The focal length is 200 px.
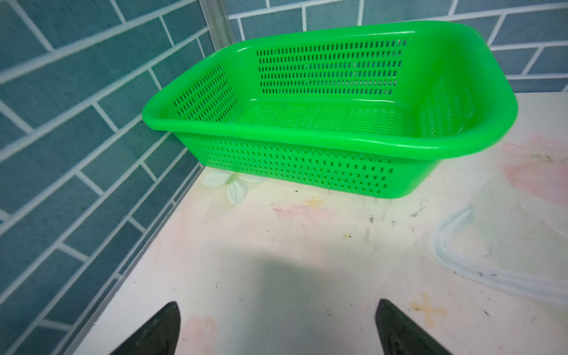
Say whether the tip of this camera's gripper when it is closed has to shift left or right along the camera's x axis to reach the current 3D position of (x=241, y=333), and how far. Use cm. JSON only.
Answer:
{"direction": "left", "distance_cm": 3.2}

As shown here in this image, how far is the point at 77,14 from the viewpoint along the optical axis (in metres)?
0.216

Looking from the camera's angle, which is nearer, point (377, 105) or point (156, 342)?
point (156, 342)

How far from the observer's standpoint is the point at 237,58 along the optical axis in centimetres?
36.4

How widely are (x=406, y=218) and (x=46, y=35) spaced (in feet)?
1.315

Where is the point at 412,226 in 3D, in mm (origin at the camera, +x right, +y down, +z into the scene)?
(133, 38, 198)

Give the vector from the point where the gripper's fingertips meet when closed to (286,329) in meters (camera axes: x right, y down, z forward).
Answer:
(0.007, 0.060, 0.069)

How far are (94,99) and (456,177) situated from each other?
42.8cm

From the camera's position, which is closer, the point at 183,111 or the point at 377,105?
the point at 183,111

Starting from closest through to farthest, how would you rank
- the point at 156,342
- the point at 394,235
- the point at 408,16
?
the point at 156,342
the point at 394,235
the point at 408,16

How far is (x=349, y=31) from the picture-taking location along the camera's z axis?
0.290m

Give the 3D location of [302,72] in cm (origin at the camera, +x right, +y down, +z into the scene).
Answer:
(4.1, -18.4, 34.4)

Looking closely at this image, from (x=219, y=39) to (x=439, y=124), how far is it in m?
0.396

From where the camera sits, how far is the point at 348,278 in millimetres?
179

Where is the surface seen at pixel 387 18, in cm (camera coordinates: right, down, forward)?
(16.6, -24.1, 30.5)

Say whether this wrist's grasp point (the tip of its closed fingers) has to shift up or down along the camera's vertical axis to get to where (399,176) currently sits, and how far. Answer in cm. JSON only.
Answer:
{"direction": "up", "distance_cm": 5.9}

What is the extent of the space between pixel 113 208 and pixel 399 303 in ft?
1.120

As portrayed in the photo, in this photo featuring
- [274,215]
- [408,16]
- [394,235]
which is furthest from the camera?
[408,16]

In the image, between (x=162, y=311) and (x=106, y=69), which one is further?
(x=106, y=69)

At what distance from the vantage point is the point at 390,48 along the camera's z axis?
0.278 metres

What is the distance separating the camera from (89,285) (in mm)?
248

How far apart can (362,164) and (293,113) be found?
0.712 feet

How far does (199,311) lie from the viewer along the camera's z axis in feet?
0.601

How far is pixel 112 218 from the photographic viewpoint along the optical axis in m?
0.265

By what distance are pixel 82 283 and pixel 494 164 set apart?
0.504 meters

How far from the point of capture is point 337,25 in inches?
13.23

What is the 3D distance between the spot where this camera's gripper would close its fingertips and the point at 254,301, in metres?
0.101
